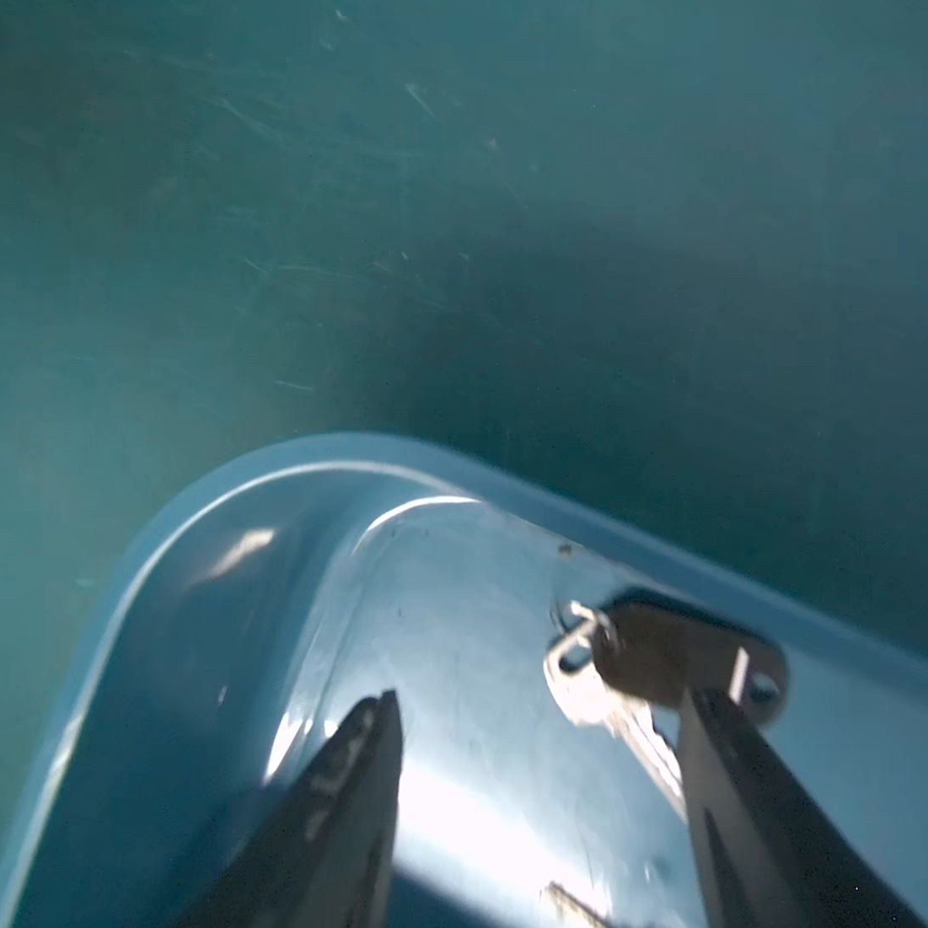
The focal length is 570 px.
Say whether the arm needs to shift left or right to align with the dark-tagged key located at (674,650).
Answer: For the dark-tagged key located at (674,650), it's right.
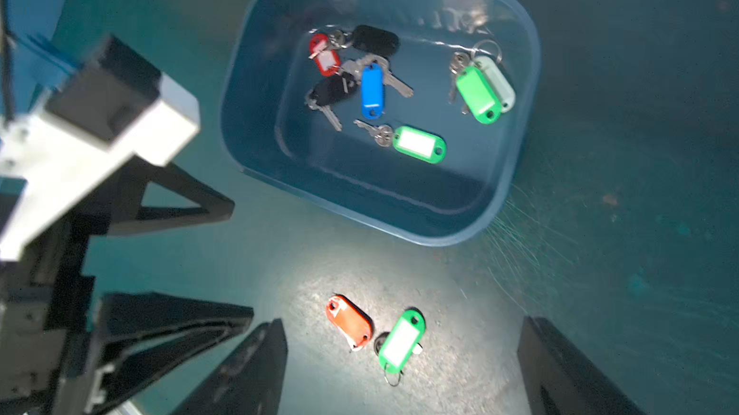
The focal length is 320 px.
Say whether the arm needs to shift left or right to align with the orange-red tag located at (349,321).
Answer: For the orange-red tag located at (349,321), it's left.
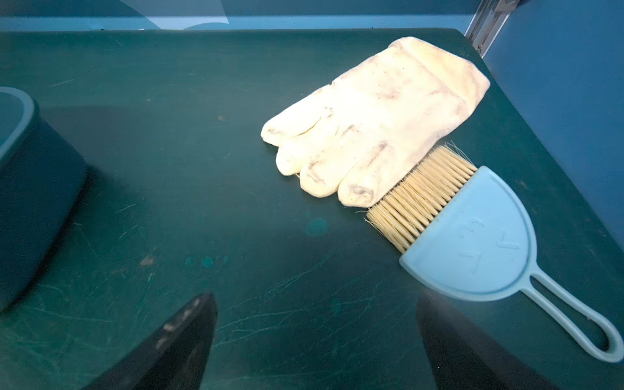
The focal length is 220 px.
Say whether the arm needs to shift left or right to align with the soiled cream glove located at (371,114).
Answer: For the soiled cream glove located at (371,114), it's right.
